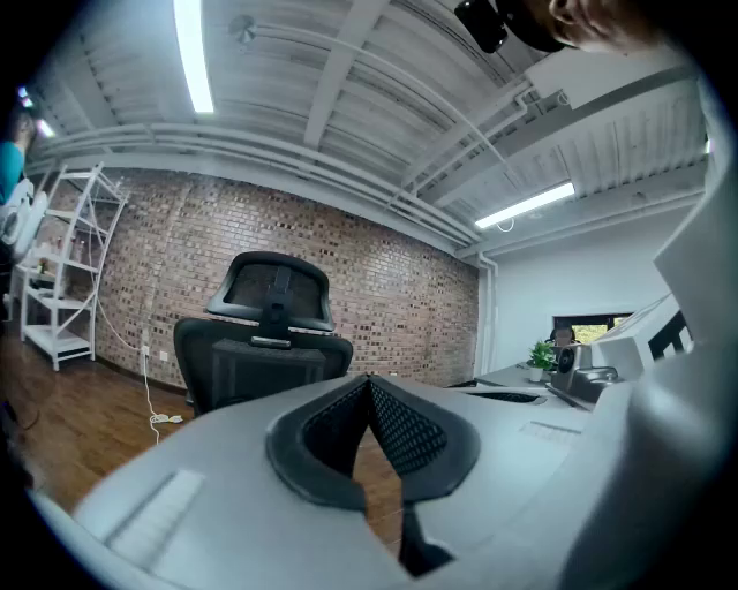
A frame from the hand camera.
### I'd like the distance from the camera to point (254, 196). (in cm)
Its depth is about 159.7 centimetres.

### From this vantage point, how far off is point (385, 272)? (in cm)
Somewhere near 227.9 centimetres.

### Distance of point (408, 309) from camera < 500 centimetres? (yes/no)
yes

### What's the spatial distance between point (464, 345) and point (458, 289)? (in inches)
40.8 inches or so.

